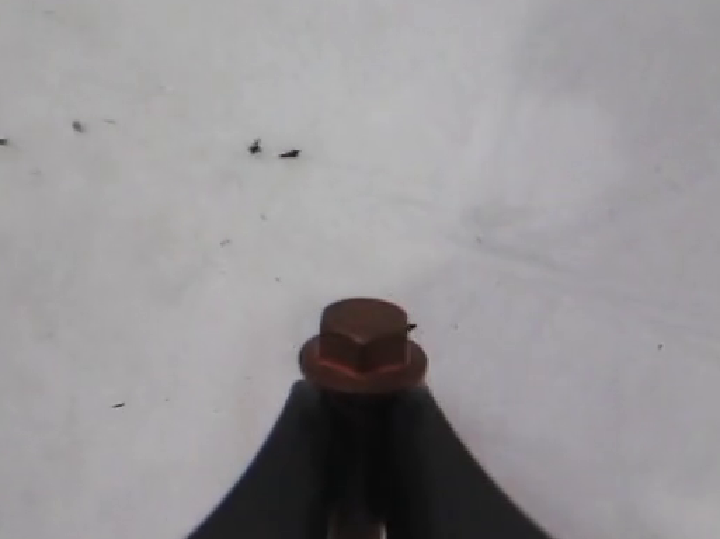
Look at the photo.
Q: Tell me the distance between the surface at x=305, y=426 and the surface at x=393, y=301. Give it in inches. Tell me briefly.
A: Straight line: 4 in.
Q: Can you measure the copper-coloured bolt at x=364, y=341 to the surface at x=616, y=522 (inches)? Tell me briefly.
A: About 5 in, straight-line.
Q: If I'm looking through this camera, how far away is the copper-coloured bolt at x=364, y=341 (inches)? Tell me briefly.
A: That's 4 in.
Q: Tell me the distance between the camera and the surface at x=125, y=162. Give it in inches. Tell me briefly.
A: Somewhere near 7 in.
